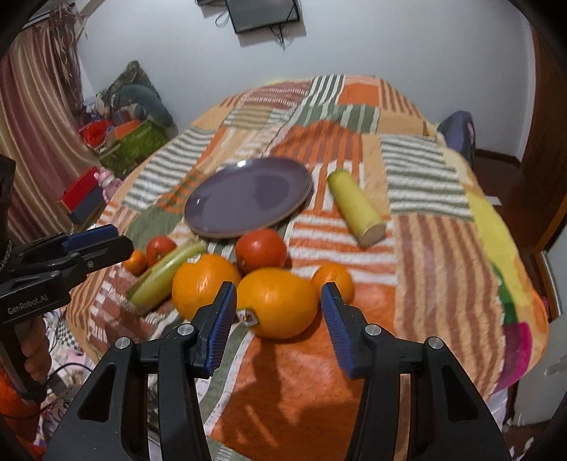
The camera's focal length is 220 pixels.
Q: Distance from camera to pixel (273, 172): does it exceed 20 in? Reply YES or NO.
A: NO
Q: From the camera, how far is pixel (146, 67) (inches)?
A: 41.7 in.
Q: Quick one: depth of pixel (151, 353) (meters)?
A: The depth is 0.064 m.
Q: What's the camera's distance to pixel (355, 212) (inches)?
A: 8.6 in from the camera.
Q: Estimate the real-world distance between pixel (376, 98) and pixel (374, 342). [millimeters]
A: About 648 mm, straight-line.
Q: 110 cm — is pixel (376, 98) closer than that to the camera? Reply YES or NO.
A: YES
